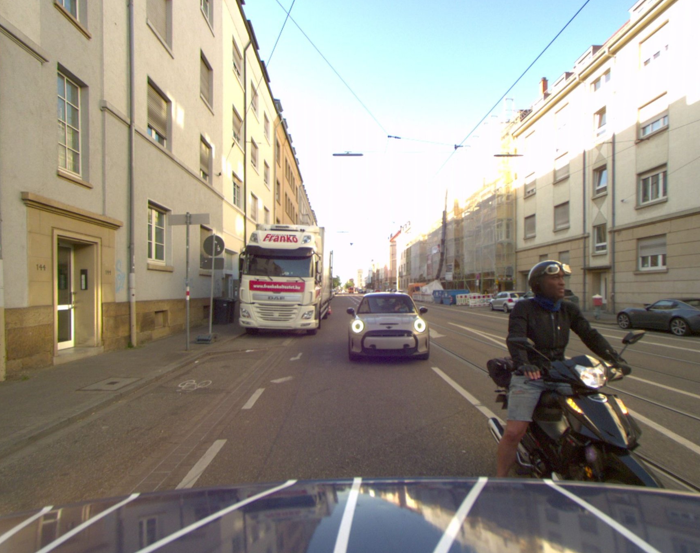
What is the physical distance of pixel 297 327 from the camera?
1148cm

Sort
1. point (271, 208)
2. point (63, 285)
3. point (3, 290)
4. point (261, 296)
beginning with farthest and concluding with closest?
point (271, 208) > point (261, 296) > point (63, 285) > point (3, 290)

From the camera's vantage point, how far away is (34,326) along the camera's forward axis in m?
6.40

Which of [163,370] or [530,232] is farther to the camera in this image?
[530,232]

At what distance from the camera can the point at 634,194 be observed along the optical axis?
18.6 metres

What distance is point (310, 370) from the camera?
7609mm

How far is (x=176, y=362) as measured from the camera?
7954 millimetres

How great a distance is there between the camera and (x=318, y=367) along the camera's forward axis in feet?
25.9

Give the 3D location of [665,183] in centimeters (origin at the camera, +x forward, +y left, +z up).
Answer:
(1705, -1464, 426)

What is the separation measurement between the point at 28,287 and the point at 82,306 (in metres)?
1.67

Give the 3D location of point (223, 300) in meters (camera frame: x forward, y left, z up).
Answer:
(15.40, 5.21, -1.03)

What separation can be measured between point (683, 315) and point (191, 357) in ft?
48.7

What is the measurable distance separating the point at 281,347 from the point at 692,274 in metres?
17.2

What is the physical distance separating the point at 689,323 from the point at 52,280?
16807 millimetres

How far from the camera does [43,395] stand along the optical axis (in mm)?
5557

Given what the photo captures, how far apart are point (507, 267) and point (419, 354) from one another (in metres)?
26.5

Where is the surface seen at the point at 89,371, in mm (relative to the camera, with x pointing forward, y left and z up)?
(7006, 4882, -1806)

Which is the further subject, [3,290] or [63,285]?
[63,285]

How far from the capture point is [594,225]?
21.6m

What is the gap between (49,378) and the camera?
21.3ft

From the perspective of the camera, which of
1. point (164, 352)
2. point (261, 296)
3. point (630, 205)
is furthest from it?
point (630, 205)

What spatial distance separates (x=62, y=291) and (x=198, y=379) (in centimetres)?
406

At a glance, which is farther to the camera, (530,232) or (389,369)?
(530,232)
